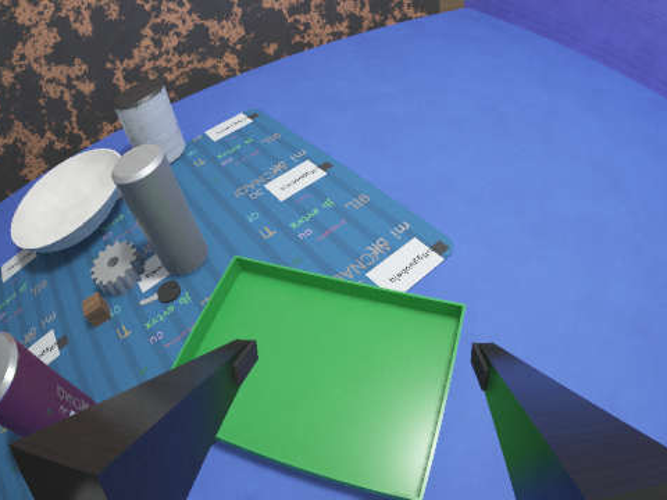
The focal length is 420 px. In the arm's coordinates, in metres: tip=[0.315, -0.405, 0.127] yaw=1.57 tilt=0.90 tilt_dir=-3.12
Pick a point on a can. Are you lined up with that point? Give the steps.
Can: pixel (18, 386)
Going straight down, the gripper lands at: (382, 455)
Error right in the picture ≈ -0.249 m
Error up in the picture ≈ -0.012 m (measured in the arm's xy plane; from this camera angle, the point appears above the landing spot)
Picture right, in the arm's axes = (cos(yaw), sin(yaw)) = (cos(1.57), sin(1.57)) = (0.001, 1.000)
Picture up, in the arm's axes = (-sin(yaw), cos(yaw)) = (-1.000, 0.001)
Move = error right × picture right + error up × picture up = -0.249 × (0.001, 1.000) + (-0.012) × (-1.000, 0.001) = (0.012, -0.249) m
Goal = tip + move = (0.315, -0.405) + (0.012, -0.249) = (0.327, -0.654) m
Length of the move = √(0.012² + (-0.249)²) = 0.249 m
Lined up (within 0.02 m)? 0.249 ≥ 0.02, so no
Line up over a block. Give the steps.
Block: pixel (96, 310)
Going straight down, the gripper lands at: (382, 455)
Error right in the picture ≈ -0.287 m
Error up in the picture ≈ 0.109 m
Picture right, in the arm's axes = (cos(yaw), sin(yaw)) = (cos(1.57), sin(1.57)) = (0.001, 1.000)
Picture up, in the arm's axes = (-sin(yaw), cos(yaw)) = (-1.000, 0.001)
Move = error right × picture right + error up × picture up = -0.287 × (0.001, 1.000) + 0.109 × (-1.000, 0.001) = (-0.109, -0.287) m
Goal = tip + move = (0.315, -0.405) + (-0.109, -0.287) = (0.206, -0.692) m
Length of the move = √((-0.109)² + (-0.287)²) = 0.307 m
Lined up to begin with (within 0.02 m)? 0.307 ≥ 0.02, so no
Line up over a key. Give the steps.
Key: pixel (164, 293)
Going straight down, the gripper lands at: (382, 455)
Error right in the picture ≈ -0.222 m
Error up in the picture ≈ 0.144 m
Picture right, in the arm's axes = (cos(yaw), sin(yaw)) = (cos(1.57), sin(1.57)) = (0.001, 1.000)
Picture up, in the arm's axes = (-sin(yaw), cos(yaw)) = (-1.000, 0.001)
Move = error right × picture right + error up × picture up = -0.222 × (0.001, 1.000) + 0.144 × (-1.000, 0.001) = (-0.144, -0.222) m
Goal = tip + move = (0.315, -0.405) + (-0.144, -0.222) = (0.171, -0.627) m
Length of the move = √((-0.144)² + (-0.222)²) = 0.265 m
Lined up to begin with (within 0.02 m)? 0.265 ≥ 0.02, so no
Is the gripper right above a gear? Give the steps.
Gear: pixel (120, 274)
Going straight down, the gripper lands at: (382, 455)
Error right in the picture ≈ -0.272 m
Error up in the picture ≈ 0.153 m
Picture right, in the arm's axes = (cos(yaw), sin(yaw)) = (cos(1.57), sin(1.57)) = (0.001, 1.000)
Picture up, in the arm's axes = (-sin(yaw), cos(yaw)) = (-1.000, 0.001)
Move = error right × picture right + error up × picture up = -0.272 × (0.001, 1.000) + 0.153 × (-1.000, 0.001) = (-0.153, -0.272) m
Goal = tip + move = (0.315, -0.405) + (-0.153, -0.272) = (0.162, -0.677) m
Length of the move = √((-0.153)² + (-0.272)²) = 0.312 m
Lined up (within 0.02 m)? 0.312 ≥ 0.02, so no
